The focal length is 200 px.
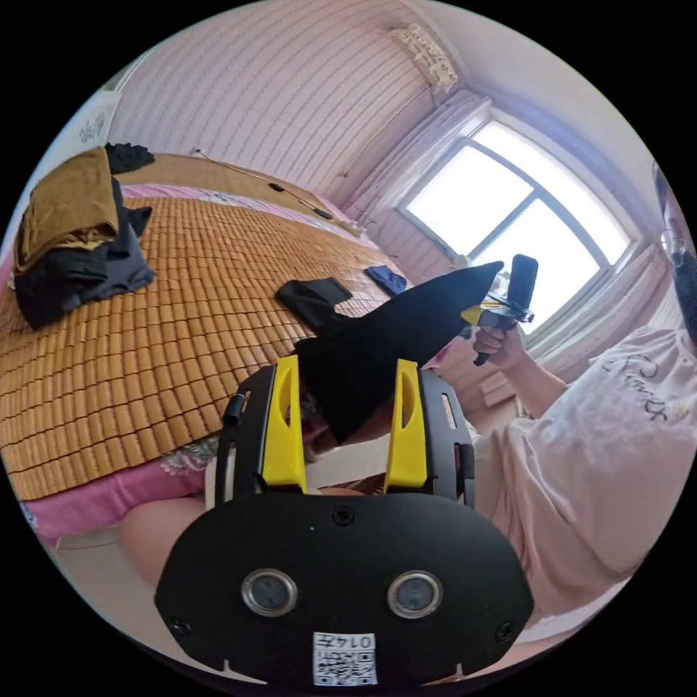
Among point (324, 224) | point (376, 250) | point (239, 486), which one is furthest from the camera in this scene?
point (376, 250)

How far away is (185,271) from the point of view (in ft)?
1.168

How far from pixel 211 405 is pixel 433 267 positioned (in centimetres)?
225.2

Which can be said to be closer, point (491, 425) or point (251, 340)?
point (251, 340)

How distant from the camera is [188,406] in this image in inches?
9.29

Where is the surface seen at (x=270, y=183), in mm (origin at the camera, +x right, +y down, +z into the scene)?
(-626, -1342, 1185)

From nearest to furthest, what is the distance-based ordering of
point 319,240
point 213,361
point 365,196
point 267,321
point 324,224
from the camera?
point 213,361 < point 267,321 < point 319,240 < point 324,224 < point 365,196

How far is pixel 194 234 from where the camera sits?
0.429 meters

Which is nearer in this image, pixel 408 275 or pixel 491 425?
pixel 491 425

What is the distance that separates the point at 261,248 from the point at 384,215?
209.9cm

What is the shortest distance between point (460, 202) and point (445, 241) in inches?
21.15

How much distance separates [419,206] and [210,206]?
2362 millimetres

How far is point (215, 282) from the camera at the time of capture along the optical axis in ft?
1.300

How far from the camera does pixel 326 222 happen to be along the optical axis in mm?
1279

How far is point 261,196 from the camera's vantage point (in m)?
0.925

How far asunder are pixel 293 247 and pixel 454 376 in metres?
1.990

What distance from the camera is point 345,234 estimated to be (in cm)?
133.6

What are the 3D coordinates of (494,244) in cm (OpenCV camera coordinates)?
(153.4, -118.5, 167.3)

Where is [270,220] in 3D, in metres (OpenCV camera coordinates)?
(-0.364, -0.612, 0.769)

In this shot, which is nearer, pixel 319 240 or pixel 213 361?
pixel 213 361

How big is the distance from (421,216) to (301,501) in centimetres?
277.9

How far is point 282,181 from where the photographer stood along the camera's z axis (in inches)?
59.02

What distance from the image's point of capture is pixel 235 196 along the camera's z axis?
2.454 feet
